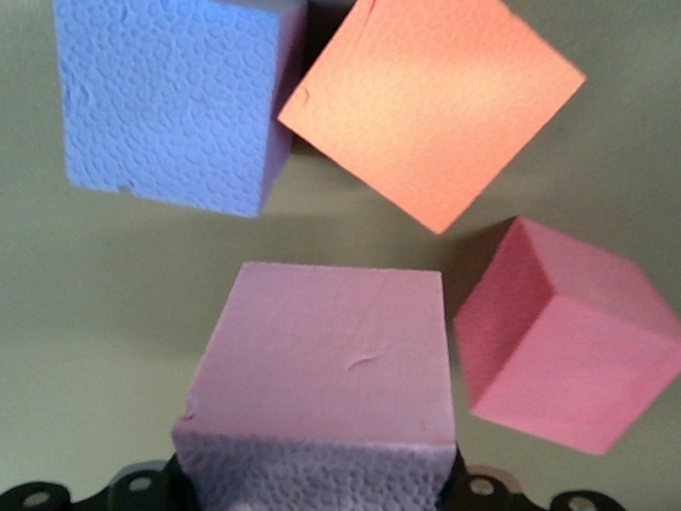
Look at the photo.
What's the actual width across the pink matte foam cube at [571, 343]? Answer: Approx. 80 millimetres.
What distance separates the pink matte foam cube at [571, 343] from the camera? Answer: Approx. 185 millimetres.
